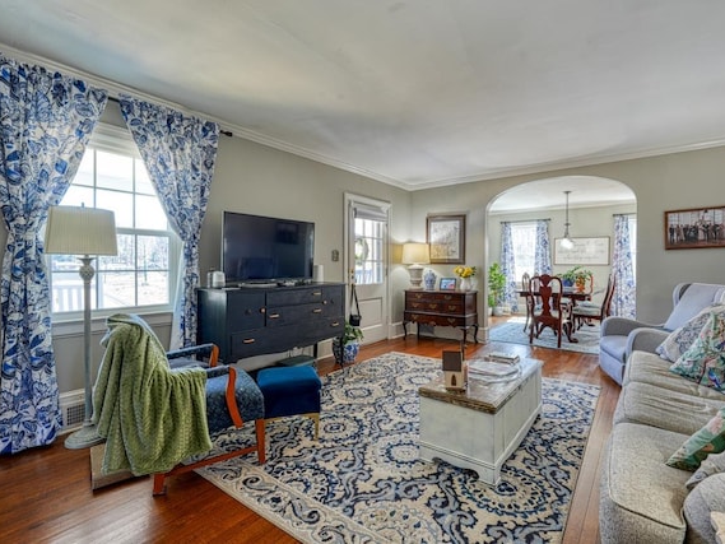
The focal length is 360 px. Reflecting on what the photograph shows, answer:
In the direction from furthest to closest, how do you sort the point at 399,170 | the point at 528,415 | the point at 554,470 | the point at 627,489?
the point at 399,170 > the point at 528,415 > the point at 554,470 > the point at 627,489

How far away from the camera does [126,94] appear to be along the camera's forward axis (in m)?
2.89

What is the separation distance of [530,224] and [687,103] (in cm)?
564

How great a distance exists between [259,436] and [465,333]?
3.94 metres

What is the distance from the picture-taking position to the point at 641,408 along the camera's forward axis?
5.85 feet

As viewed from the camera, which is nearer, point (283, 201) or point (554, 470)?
point (554, 470)

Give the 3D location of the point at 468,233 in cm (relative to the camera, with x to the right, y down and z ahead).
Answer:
(168, -61, 571)

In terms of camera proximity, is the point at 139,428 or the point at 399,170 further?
the point at 399,170

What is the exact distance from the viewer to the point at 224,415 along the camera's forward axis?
2.12 m

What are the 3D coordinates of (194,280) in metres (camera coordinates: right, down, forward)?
(-1.47, 0.08, 3.24)

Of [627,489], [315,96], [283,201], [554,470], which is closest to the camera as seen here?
[627,489]

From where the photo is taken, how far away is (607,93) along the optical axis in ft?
9.35

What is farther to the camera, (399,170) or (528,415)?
(399,170)

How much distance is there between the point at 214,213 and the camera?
3536 mm

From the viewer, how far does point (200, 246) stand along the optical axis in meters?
3.44

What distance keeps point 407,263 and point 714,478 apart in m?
5.07

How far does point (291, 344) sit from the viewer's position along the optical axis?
346cm

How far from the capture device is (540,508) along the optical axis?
1.78 metres

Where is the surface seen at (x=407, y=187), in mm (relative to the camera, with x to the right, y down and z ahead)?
(772, -1436, 6195)

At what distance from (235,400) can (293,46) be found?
220cm

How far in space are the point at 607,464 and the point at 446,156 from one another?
3.93m

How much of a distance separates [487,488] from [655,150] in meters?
4.41

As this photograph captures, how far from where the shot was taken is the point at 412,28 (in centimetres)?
210
